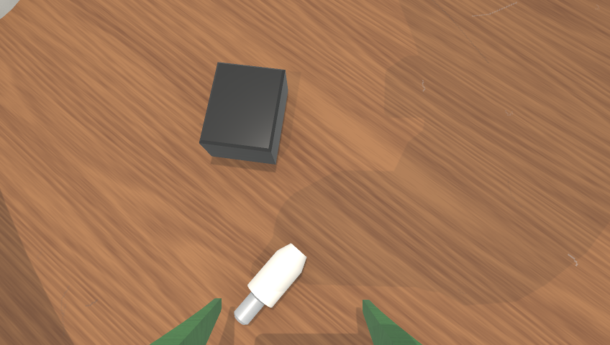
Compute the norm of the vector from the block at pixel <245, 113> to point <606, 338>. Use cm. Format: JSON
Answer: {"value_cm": 20.2}
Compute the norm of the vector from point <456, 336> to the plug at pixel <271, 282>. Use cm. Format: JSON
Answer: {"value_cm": 9.2}
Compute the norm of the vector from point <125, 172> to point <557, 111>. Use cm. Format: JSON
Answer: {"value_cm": 24.1}
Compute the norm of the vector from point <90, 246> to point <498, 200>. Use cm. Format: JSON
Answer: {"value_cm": 21.3}
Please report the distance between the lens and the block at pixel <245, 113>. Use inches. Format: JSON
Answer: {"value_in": 6.4}
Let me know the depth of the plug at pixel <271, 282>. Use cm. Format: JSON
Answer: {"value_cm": 15.2}
